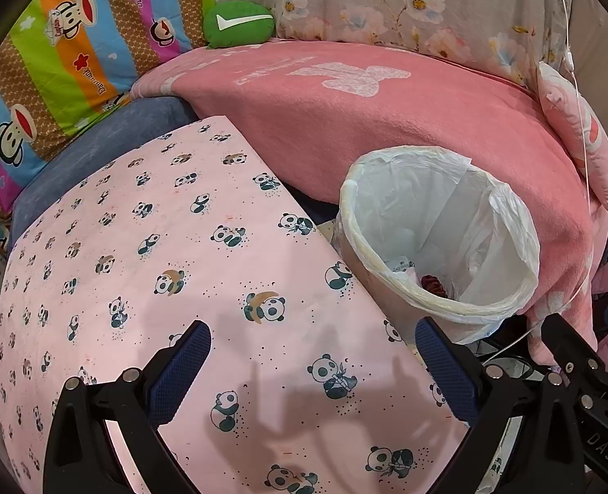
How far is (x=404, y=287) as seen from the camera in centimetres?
18.2

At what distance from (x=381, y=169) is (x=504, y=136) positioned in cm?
26.1

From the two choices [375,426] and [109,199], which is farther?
[109,199]

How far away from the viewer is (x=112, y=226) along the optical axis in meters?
0.267

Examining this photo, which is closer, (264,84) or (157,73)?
(264,84)

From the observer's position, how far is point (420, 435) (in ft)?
0.413

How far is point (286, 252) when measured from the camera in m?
0.227

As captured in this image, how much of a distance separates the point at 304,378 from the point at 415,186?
31.0 centimetres

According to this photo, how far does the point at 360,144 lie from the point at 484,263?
0.268m

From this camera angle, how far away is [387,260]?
39.1cm

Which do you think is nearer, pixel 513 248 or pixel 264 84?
pixel 513 248

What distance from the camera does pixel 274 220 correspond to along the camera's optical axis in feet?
0.827

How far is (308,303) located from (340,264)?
4.7cm

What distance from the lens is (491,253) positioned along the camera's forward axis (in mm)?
270

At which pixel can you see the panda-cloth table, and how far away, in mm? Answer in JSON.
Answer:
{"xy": [144, 267], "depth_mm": 227}

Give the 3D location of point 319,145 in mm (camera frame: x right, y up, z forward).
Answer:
(27, 187, 434)

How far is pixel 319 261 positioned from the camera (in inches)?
8.64

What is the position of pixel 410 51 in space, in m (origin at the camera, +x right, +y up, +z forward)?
(0.397, 0.748, 0.675)
